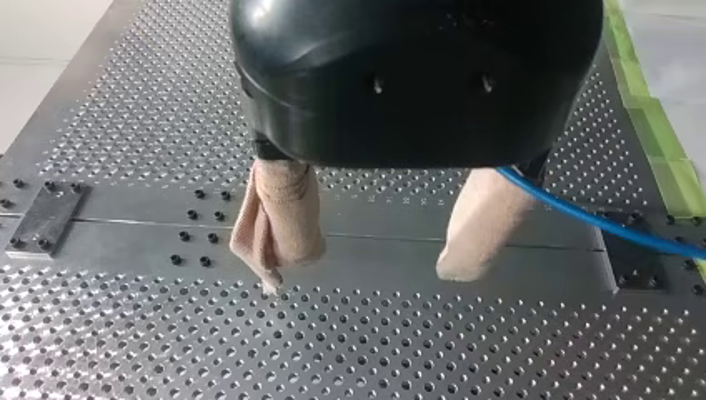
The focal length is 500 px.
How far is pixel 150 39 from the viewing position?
77.4 cm

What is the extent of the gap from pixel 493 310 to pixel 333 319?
0.509ft

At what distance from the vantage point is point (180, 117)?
664 mm

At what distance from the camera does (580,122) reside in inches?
26.13

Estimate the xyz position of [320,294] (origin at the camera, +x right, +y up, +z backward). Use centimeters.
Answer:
(-3.8, -7.8, -50.1)

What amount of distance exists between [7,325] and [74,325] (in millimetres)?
63

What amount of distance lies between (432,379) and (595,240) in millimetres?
243

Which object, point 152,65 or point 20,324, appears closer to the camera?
point 20,324

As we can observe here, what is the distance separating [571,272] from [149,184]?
1.564 ft

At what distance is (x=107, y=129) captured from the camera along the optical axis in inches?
25.52

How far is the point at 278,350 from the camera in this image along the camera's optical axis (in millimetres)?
464

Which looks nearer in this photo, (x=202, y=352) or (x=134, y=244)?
(x=202, y=352)

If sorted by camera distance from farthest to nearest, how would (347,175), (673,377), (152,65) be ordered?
(152,65)
(347,175)
(673,377)

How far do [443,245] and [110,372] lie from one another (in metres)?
0.341

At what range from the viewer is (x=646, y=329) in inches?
18.92

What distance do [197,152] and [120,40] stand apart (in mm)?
288

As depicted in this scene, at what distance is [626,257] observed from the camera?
0.527 m

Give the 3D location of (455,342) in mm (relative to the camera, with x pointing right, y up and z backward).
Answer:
(90, -118, -470)

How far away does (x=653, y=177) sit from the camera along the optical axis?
603 millimetres

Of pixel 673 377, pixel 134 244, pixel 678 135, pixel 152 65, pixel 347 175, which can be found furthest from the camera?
pixel 152 65

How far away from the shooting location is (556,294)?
0.503 m

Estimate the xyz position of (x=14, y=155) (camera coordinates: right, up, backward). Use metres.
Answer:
(-0.419, 0.073, -0.616)

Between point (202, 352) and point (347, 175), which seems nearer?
point (202, 352)
